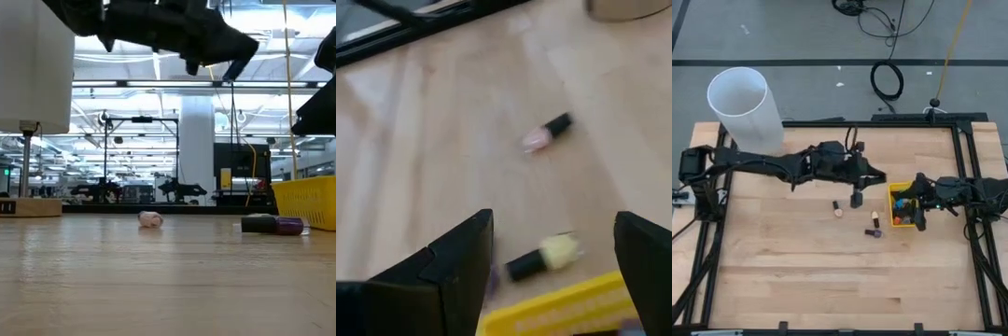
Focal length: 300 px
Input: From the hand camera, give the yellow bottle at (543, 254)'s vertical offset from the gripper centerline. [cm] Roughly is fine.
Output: Target offset 8 cm down.
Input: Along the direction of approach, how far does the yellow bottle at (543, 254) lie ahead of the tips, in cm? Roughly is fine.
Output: 9 cm from the fingertips.
